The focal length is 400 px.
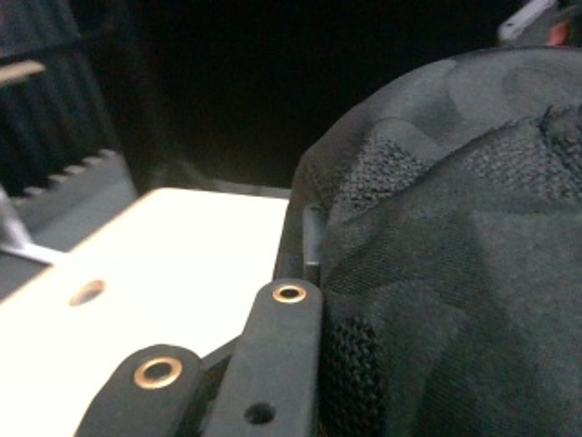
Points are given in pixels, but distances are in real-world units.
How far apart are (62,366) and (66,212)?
189.9 centimetres

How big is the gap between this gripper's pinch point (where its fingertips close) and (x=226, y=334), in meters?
0.30

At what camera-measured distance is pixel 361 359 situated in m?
0.07

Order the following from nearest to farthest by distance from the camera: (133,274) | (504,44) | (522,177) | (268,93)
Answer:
1. (522,177)
2. (504,44)
3. (133,274)
4. (268,93)

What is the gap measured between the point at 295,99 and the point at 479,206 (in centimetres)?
96.4

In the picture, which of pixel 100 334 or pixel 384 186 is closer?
pixel 384 186

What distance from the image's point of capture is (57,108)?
7.473 feet

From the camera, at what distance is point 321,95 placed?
0.94 m

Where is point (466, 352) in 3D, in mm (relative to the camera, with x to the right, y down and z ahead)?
(26, 20, 57)

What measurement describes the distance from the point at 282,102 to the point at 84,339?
758mm

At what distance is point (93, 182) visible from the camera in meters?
2.32

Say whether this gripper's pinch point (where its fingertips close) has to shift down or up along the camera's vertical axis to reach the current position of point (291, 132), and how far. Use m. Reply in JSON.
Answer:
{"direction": "up", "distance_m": 0.236}

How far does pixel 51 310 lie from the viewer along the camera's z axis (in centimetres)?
45.2

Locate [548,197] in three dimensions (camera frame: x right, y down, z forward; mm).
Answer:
(43, -4, 64)

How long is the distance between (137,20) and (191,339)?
104.4cm

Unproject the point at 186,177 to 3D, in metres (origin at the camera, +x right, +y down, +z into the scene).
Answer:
(-0.363, -0.143, 1.388)

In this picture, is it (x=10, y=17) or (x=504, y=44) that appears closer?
(x=504, y=44)

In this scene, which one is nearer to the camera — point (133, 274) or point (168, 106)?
point (133, 274)

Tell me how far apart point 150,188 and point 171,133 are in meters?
0.39

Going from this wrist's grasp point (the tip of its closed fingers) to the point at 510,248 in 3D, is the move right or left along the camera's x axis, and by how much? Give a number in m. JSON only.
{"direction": "right", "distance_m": 0.021}

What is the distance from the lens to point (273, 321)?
2.79 inches

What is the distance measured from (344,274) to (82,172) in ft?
9.04

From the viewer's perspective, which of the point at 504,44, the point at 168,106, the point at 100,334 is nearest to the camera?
the point at 504,44

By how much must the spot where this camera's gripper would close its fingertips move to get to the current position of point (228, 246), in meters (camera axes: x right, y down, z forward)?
(-0.095, 0.029, 0.406)

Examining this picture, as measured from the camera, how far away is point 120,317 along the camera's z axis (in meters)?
0.43

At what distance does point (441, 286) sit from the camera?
64mm

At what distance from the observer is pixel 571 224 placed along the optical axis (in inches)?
2.39
